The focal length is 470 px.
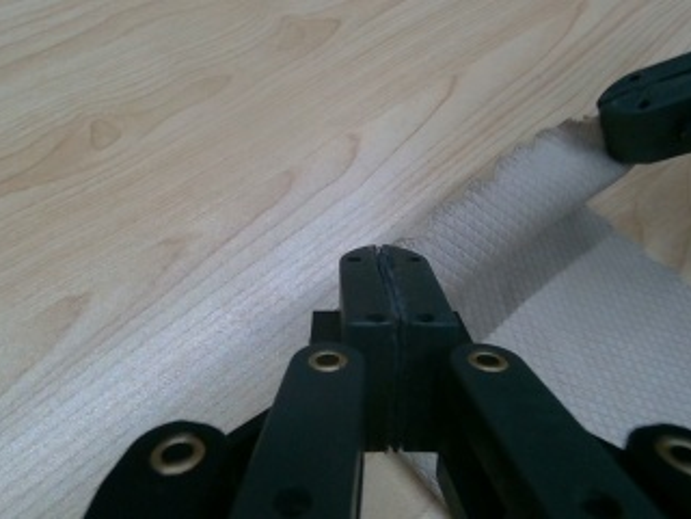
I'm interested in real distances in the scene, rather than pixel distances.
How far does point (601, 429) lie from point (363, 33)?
7.61 inches

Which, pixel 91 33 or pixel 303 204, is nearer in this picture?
pixel 303 204

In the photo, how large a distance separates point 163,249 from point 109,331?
0.103 ft

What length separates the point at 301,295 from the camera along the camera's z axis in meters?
0.154

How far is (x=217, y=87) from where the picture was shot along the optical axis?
0.195 metres

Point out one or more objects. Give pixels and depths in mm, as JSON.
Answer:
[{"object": "cloth", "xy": [566, 282], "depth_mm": 170}]

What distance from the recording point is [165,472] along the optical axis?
0.052m

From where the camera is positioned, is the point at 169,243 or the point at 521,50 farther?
the point at 521,50

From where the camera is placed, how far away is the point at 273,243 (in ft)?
0.530

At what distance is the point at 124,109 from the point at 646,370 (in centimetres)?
21.2

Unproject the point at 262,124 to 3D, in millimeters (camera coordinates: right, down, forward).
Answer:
(-34, -55, 188)

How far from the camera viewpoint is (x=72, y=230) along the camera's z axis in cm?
15.3

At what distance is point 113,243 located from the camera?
15.3 cm

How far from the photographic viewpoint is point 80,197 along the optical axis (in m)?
0.160

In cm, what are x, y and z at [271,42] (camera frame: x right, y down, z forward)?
(-3.4, -10.0, 21.3)

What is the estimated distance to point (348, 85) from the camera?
8.12 inches

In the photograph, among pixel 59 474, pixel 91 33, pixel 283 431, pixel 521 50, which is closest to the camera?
pixel 283 431

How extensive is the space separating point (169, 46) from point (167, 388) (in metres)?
0.151
